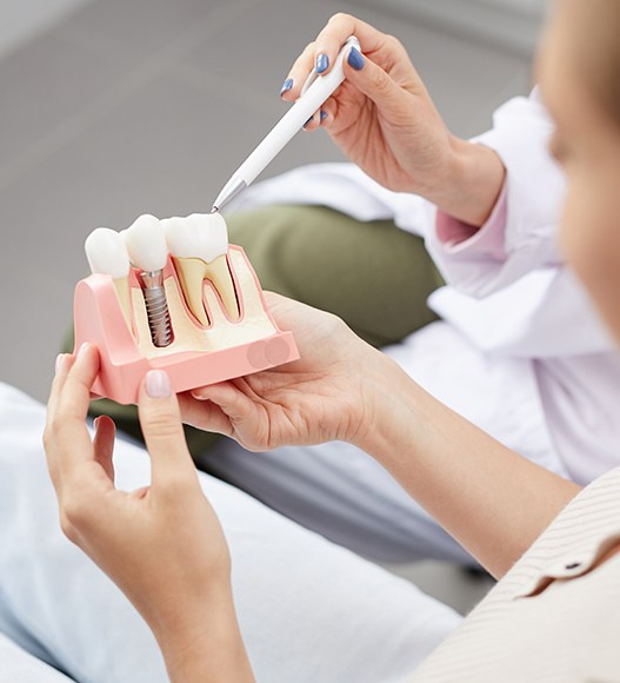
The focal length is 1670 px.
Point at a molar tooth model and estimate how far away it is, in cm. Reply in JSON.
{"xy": [173, 307], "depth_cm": 86.1}
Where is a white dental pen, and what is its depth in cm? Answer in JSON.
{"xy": [287, 127], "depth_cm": 88.6}
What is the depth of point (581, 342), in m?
1.101
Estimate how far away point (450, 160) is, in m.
1.029
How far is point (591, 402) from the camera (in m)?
1.098
